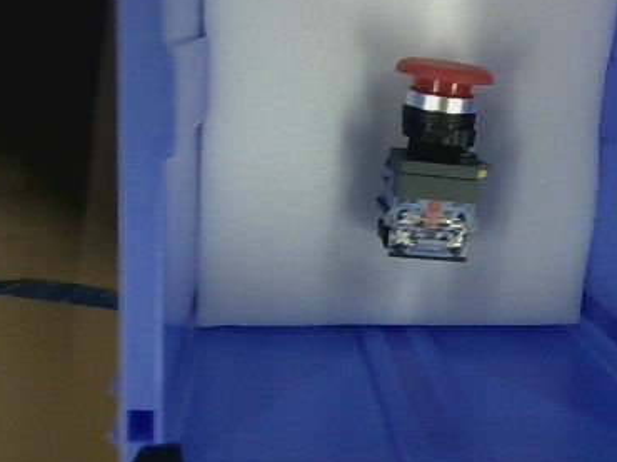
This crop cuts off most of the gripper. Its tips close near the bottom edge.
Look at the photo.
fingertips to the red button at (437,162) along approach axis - 0.14 metres
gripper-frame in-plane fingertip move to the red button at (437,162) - right 0.02 metres, then up 0.05 metres
